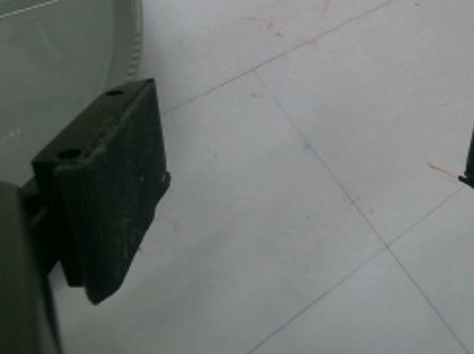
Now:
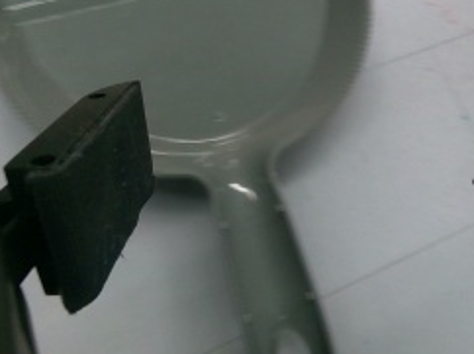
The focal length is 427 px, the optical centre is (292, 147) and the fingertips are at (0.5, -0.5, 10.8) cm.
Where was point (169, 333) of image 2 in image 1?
out of view
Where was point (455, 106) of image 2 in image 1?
[293, 134]
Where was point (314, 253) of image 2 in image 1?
out of view
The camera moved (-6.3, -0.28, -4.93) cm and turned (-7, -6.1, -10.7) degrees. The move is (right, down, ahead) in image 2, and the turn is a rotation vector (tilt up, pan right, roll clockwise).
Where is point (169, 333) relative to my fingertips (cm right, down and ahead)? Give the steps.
Same point in image 1: out of view, so can't triangulate
Depth by eye: about 17.5 cm
Right of the camera = (x - centre x) * depth / focal length = (169 - 292) * 17.5 / 427 = -5.0 cm
Down from the camera = (y - centre y) * depth / focal length = (333 - 147) * 17.5 / 427 = 7.6 cm
From the fingertips = (right, down, depth) - fingertips = (-5.0, 7.6, 17.5) - (0.5, -0.5, 10.8) = (-5.5, 8.1, 6.7) cm
If I closed now, would that point be between the fingertips? no
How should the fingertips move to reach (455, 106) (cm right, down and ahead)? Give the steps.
Same point in image 1: (293, 134)
Lens distortion: small
Corrected for the turn = (293, 134) rotated by (7, 6.1, 10.7) degrees = (346, 86)
Disparity in x = 346 - 455 = -109 px
Pixels from centre = 346 - 292 = 54 px
Depth = (focal length * move right - pixels from centre * move ahead) / disparity = (427 * (-6.3) - 54 * (-4.93)) / (-109) = (-2690.1 - (-266.22)) / (-109) = -2423.88 / (-109) = 22.2 cm
Right of the camera = (x - centre x) * depth / focal length = (455 - 292) * 22.2 / 427 = 8.5 cm
Down from the camera = (y - centre y) * depth / focal length = (106 - 147) * 22.2 / 427 = -2.1 cm
From the fingertips = (right, down, depth) - fingertips = (8.5, -2.1, 22.2) - (0.5, -0.5, 10.8) = (8.0, -1.6, 11.4) cm
If I closed now, would that point be between the fingertips? no
